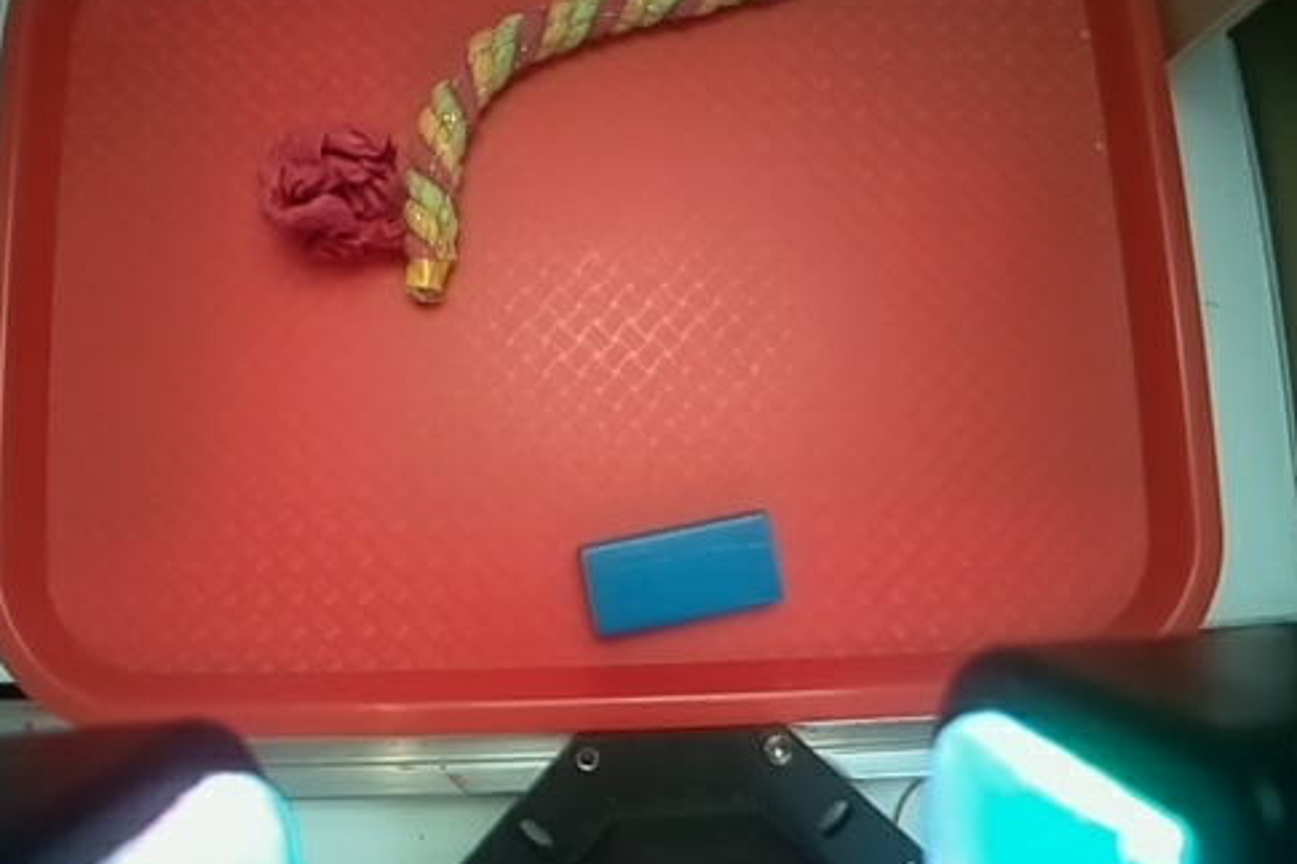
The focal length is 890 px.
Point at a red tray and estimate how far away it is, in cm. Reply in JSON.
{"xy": [878, 349], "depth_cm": 29.9}
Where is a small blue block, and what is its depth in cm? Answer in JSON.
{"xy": [683, 573], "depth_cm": 28.3}
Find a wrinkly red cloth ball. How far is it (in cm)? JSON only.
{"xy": [335, 191], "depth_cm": 28.3}
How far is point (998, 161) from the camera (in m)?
0.307
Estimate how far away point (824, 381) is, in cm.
29.7
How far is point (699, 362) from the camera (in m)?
0.296
